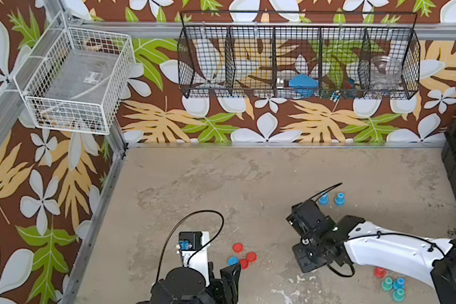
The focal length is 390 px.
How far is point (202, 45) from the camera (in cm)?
96.3
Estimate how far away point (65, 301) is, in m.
0.962
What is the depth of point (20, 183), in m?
0.803
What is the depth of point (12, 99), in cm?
73.7
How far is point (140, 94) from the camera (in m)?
1.121
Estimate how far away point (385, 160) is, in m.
1.205
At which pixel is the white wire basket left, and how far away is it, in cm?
(75, 79), 87.0 cm
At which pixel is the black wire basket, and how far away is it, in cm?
(276, 55), 99.0 cm
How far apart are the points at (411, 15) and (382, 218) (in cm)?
52.0
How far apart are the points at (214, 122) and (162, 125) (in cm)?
16.1
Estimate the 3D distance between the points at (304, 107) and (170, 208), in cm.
48.5
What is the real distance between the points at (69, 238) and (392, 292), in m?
0.817
